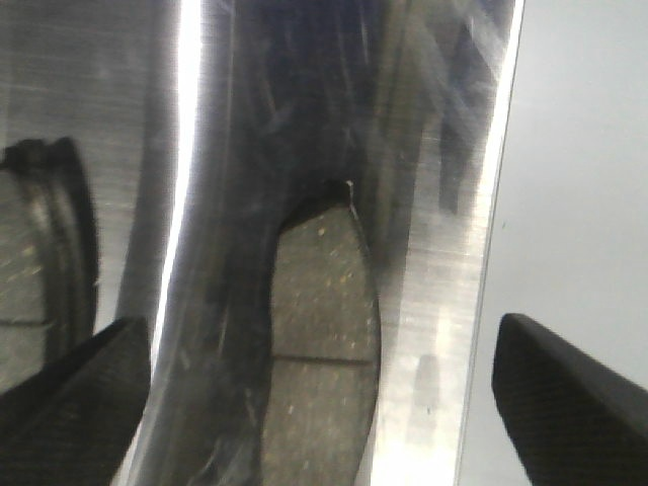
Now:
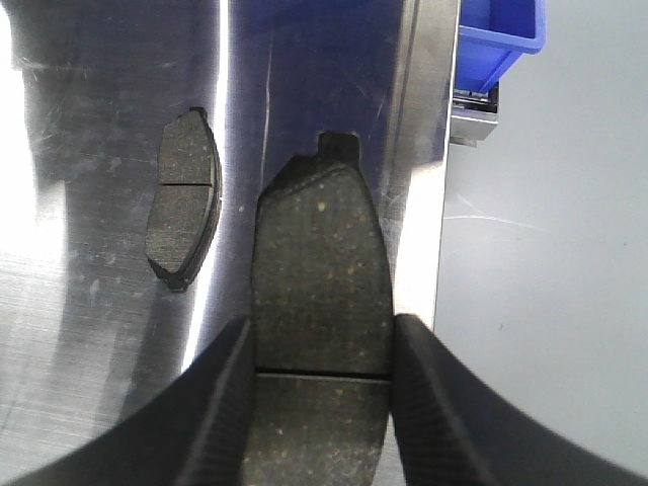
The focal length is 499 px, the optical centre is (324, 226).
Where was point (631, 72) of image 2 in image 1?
out of view
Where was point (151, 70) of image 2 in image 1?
out of view
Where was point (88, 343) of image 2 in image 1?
out of view
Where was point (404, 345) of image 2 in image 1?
on the gripper
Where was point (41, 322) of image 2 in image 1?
out of view
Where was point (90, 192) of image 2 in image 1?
out of view
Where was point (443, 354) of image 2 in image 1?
on the gripper
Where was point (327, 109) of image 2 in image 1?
[296, 137]
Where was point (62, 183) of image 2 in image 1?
out of view
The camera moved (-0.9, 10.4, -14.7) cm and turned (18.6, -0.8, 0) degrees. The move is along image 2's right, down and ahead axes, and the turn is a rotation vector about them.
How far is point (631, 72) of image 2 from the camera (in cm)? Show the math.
Same point in image 1: out of view, so can't triangulate
Depth by eye ≈ 117.8 cm
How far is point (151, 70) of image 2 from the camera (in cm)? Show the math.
Same point in image 1: out of view, so can't triangulate
Depth by eye ≈ 33.8 cm
